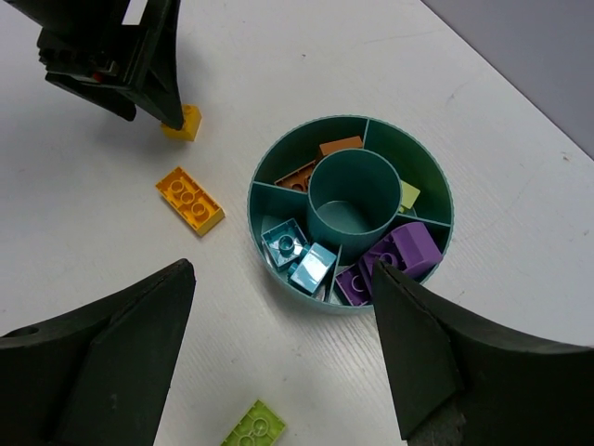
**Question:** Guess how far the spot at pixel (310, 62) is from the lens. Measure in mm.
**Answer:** The camera is 417 mm from the spot at pixel (310, 62).

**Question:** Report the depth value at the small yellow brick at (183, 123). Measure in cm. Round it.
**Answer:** I'd say 37 cm.

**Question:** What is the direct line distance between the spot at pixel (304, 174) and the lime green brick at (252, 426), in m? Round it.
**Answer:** Looks like 0.21 m.

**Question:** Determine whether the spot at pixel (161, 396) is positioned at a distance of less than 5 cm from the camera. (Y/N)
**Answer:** N

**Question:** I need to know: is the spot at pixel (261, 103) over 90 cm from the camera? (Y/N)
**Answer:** N

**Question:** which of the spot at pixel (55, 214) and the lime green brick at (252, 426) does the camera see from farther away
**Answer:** It would be the spot at pixel (55, 214).

